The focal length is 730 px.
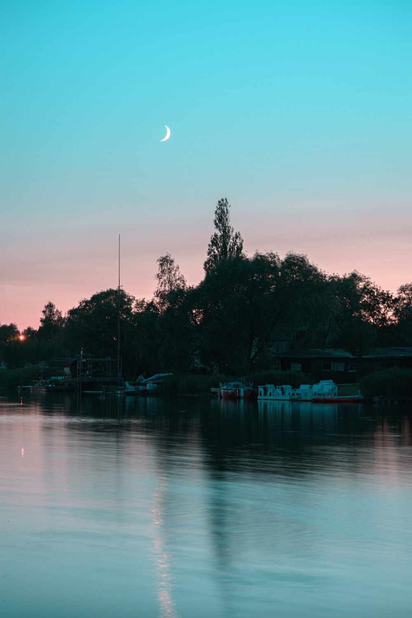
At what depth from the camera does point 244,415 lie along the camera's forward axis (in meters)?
53.5

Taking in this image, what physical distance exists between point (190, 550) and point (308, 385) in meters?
68.6

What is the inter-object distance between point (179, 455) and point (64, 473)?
601 centimetres

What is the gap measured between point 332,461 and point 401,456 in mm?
3190

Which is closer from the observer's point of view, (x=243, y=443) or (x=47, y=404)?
(x=243, y=443)

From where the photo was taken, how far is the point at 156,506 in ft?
51.7

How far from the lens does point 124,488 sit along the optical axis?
18.3 meters

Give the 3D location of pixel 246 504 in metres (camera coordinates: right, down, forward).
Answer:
(0.90, 4.29, 16.09)

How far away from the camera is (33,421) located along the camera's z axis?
44.8 meters

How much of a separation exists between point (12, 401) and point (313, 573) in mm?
72381

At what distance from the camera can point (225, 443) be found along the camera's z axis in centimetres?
3122

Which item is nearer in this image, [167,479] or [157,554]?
[157,554]

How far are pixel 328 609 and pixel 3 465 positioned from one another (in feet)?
53.8

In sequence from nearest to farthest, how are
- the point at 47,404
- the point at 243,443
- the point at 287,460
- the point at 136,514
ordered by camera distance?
the point at 136,514, the point at 287,460, the point at 243,443, the point at 47,404

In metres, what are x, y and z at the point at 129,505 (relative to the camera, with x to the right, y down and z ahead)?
(-1.66, 4.24, 15.83)

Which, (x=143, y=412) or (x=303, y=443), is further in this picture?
(x=143, y=412)

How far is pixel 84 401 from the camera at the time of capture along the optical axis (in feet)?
259

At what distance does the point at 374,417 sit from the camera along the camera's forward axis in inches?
1978

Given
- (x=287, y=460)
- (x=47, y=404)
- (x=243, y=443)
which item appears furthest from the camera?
(x=47, y=404)

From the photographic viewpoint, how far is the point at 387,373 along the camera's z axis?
71938 mm

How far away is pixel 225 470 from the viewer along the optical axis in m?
22.0

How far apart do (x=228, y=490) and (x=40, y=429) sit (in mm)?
22376

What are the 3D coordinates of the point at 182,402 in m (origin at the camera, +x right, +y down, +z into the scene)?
(-2.42, 9.72, 76.50)
